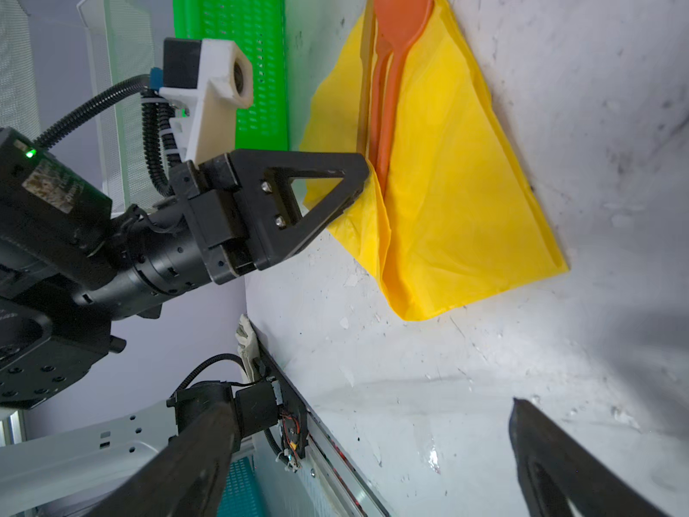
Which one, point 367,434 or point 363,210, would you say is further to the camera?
point 367,434

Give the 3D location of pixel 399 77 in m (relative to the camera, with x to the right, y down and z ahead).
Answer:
(0.033, -0.101, 0.168)

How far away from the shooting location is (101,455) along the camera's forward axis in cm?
33.7

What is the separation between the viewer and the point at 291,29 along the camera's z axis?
319 millimetres

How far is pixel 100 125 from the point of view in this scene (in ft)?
1.864

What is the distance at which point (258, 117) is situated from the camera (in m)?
0.322

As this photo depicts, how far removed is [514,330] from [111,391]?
80.4 centimetres

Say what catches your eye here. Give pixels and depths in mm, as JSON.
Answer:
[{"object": "napkin", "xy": [451, 201], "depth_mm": 142}]

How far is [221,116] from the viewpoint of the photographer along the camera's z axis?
0.200 meters

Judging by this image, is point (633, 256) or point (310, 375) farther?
point (310, 375)

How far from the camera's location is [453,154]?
13.7 centimetres

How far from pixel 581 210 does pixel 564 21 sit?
6.5 centimetres

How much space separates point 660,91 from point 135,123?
0.618 metres

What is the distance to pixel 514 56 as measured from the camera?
114 millimetres

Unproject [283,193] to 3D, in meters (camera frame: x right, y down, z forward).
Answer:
(-0.041, -0.042, 0.200)

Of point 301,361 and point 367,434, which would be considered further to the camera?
point 301,361

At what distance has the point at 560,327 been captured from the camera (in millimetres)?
110

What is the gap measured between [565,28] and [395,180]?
10.3 centimetres
